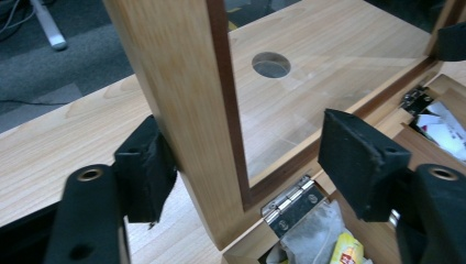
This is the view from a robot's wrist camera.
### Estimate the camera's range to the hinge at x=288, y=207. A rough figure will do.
0.13m

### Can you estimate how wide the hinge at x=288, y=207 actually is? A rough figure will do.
0.02m

